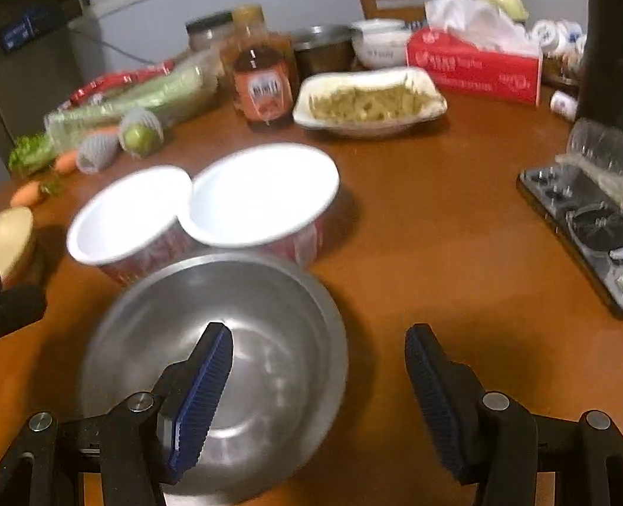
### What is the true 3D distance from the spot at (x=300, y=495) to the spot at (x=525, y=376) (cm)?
13.0 cm.

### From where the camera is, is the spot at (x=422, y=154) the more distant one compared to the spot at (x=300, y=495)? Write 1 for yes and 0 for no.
1

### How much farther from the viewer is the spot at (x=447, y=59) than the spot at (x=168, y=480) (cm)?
32.2 cm.

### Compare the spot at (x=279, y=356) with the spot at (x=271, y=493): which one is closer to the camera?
The spot at (x=271, y=493).

